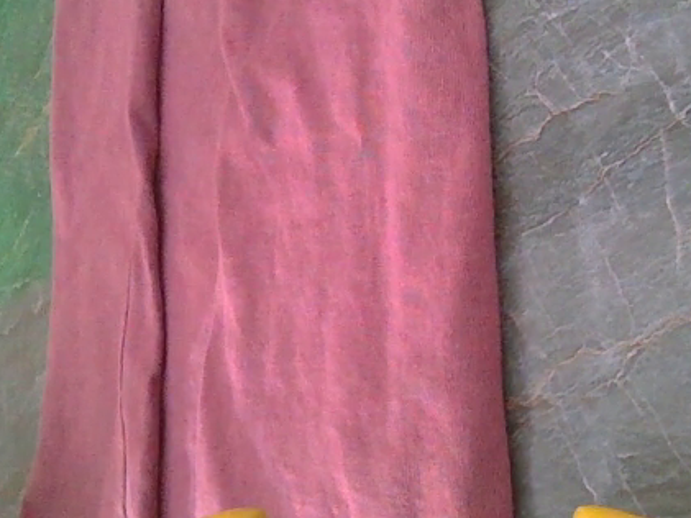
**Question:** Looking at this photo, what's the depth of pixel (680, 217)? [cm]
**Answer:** approx. 11.4 cm

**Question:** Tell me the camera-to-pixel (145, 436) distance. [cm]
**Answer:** approx. 22.8 cm

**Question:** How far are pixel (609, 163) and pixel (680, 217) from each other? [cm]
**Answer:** approx. 1.9 cm

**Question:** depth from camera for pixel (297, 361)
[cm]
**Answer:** approx. 18.2 cm

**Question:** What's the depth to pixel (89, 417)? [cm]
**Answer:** approx. 26.7 cm

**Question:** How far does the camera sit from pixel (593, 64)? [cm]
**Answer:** approx. 13.1 cm

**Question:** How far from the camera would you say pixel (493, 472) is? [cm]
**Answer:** approx. 13.3 cm

